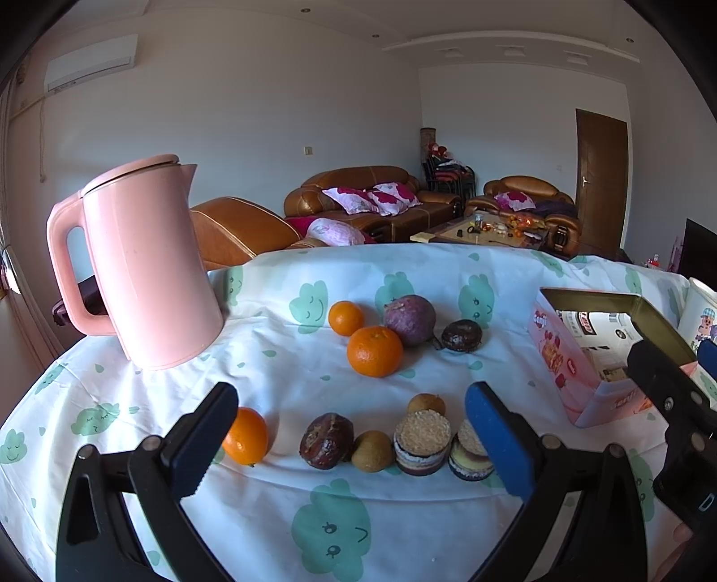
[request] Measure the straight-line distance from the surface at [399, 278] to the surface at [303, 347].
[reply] Roughly 5in in a straight line.
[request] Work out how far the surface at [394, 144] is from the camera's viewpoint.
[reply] I'd estimate 135in.
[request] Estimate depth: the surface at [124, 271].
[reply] 8in or so.
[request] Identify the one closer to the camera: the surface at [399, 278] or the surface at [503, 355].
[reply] The surface at [503, 355], by the look of it.
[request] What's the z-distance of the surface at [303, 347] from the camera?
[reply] Close to 11in.
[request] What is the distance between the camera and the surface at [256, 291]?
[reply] It's roughly 13in from the lens.
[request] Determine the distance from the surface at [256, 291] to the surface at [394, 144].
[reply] About 155in.
